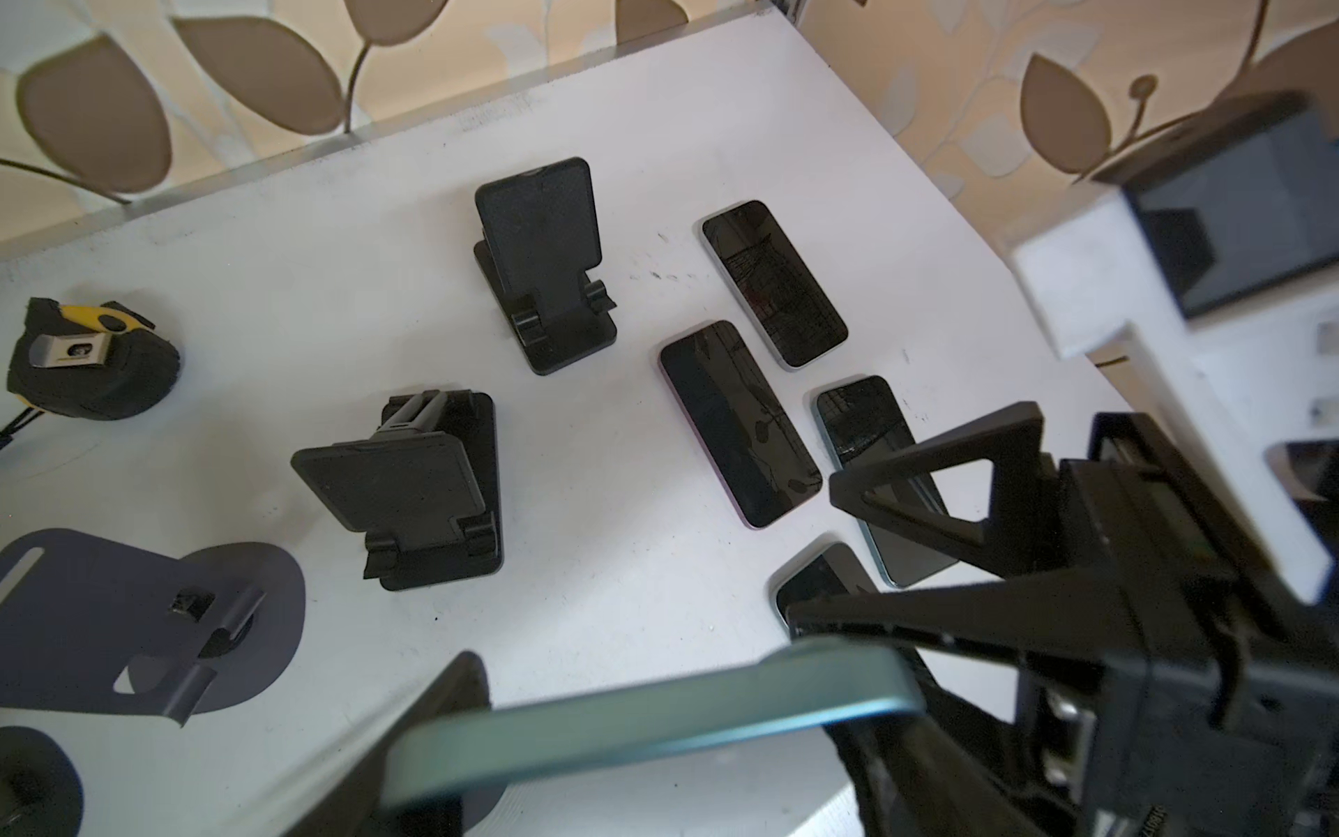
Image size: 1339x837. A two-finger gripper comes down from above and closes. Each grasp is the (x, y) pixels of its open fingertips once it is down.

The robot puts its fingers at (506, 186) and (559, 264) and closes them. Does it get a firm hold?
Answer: Yes

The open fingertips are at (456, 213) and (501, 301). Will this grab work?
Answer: No

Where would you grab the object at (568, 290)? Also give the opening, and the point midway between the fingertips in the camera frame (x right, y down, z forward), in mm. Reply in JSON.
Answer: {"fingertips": [[469, 247], [598, 191]], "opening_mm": 88, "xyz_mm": [-81, -114, 286]}

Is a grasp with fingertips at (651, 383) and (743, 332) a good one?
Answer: No

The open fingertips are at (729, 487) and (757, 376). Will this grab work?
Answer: No

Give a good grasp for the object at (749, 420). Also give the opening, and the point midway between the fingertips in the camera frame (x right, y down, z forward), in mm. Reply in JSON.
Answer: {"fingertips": [[694, 452], [779, 393]], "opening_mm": 86, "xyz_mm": [54, 3, 358]}

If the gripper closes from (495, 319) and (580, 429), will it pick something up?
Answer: No

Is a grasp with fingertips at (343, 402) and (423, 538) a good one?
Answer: Yes

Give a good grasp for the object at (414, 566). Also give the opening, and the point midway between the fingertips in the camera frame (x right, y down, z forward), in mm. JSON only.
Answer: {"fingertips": [[345, 419], [354, 549]], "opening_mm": 61, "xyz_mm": [-153, 29, 224]}

